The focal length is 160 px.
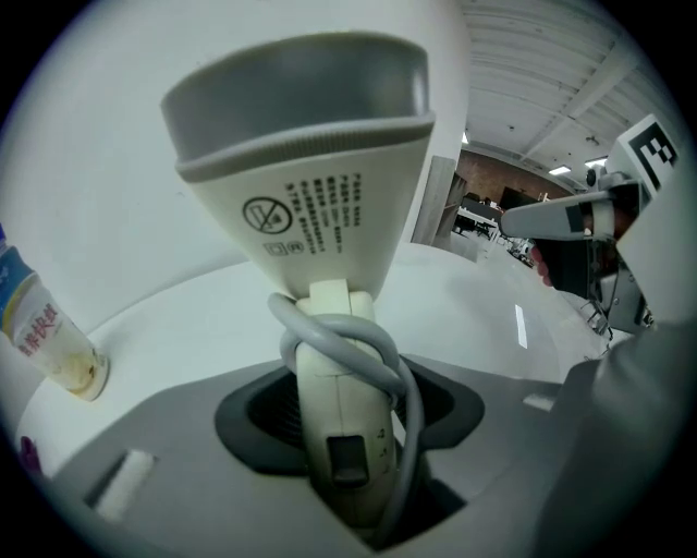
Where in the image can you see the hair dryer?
(305, 184)

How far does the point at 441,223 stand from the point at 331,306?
165.5 cm

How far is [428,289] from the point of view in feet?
0.830

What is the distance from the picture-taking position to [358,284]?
0.276ft

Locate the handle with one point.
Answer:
[340,426]

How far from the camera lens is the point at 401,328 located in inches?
7.50

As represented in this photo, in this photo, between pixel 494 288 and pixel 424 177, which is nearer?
pixel 494 288

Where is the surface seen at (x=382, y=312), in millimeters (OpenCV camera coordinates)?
(45, 46, 208)

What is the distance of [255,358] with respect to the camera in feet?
0.464

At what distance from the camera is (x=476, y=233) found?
425.3 centimetres

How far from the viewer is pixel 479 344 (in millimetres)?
174

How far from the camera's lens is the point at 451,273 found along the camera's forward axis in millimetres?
298

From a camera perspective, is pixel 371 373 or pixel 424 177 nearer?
pixel 371 373

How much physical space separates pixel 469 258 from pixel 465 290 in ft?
3.960

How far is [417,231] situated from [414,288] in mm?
883

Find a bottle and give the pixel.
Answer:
(45, 334)

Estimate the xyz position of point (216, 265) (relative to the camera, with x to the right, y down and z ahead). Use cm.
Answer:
(-22.6, -2.0, 23.8)

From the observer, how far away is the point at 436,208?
2.816 ft

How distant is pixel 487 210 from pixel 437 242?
9.107ft

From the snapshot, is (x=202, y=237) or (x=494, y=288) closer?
(x=202, y=237)
